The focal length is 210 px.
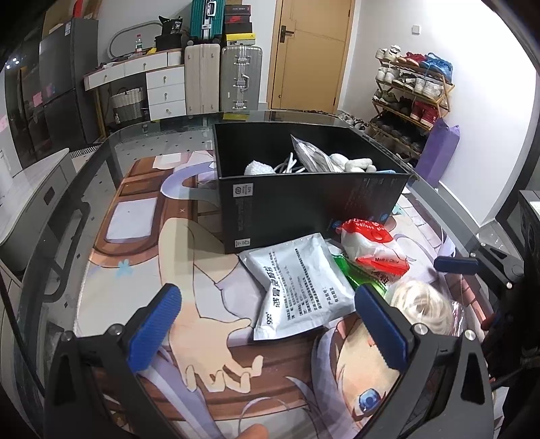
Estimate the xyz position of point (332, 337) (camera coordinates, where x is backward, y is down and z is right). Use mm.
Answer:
(-128, 80, 45)

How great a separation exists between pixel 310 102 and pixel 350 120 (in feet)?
2.103

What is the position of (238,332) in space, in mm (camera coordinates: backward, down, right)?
(-126, 73, -21)

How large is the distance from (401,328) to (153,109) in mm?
2040

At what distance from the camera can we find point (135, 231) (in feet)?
0.584

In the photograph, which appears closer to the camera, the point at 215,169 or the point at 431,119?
the point at 215,169

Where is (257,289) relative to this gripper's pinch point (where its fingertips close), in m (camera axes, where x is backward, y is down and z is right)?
(-0.021, 0.015, -0.008)

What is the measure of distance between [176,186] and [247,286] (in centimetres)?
15.8

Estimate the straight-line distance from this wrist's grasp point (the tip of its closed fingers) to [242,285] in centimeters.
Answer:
3.2

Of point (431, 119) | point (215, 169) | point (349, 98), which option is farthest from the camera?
point (349, 98)

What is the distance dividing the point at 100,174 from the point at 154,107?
0.825 m

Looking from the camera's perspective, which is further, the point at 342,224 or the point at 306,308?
the point at 342,224

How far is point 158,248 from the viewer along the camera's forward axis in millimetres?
168

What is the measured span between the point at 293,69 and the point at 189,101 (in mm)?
1242

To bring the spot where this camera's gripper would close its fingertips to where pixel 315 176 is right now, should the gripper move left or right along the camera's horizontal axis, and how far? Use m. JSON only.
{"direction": "right", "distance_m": 0.032}

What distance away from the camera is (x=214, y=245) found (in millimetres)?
178

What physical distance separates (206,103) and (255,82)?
472mm

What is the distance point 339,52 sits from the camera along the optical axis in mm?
1739

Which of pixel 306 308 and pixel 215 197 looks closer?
pixel 306 308

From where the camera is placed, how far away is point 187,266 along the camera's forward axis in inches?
6.27

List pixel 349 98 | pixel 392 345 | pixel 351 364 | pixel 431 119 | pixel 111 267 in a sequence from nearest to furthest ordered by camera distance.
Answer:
pixel 392 345 → pixel 351 364 → pixel 111 267 → pixel 431 119 → pixel 349 98

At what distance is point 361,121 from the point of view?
1.794m

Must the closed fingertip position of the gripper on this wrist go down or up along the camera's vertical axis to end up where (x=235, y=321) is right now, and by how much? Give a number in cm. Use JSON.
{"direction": "down", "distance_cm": 3.2}

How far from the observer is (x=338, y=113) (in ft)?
7.454

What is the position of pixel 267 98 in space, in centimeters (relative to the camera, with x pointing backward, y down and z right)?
(-207.5, -144.8, -2.2)

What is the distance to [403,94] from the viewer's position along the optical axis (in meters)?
1.227

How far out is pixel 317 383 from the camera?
10.3 cm
